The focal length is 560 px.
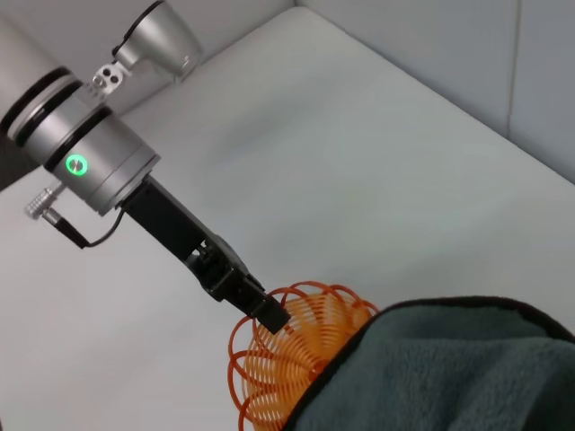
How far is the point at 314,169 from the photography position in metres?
0.543

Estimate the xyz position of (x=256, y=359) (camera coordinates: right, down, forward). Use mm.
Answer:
(-11, 104, 389)

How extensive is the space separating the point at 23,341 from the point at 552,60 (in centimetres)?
52.5

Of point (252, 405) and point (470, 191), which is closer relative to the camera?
point (252, 405)

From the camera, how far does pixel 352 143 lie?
21.47 inches

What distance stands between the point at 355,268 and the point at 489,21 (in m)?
0.240

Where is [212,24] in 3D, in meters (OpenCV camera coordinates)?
(-0.072, -0.221, 0.667)

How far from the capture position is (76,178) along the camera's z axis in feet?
1.028

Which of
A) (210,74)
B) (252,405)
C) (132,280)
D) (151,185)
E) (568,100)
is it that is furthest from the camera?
(210,74)

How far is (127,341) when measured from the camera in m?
0.511

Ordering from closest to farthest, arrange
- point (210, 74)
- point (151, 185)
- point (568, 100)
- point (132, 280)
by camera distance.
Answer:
point (151, 185), point (568, 100), point (132, 280), point (210, 74)

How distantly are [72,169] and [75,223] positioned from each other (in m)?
0.283

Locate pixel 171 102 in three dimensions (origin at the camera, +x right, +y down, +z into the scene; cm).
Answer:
(-11.3, -11.9, 62.0)

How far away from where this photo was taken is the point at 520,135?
1.747 feet

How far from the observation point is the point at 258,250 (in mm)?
524

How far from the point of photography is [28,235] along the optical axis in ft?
1.896

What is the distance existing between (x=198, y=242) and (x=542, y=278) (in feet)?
0.985

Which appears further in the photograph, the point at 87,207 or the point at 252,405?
the point at 87,207

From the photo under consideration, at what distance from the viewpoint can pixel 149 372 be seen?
1.630 feet

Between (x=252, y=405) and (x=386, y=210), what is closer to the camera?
(x=252, y=405)

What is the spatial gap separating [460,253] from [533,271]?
0.192 feet

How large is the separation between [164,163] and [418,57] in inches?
11.33

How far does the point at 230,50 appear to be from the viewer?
62.9cm
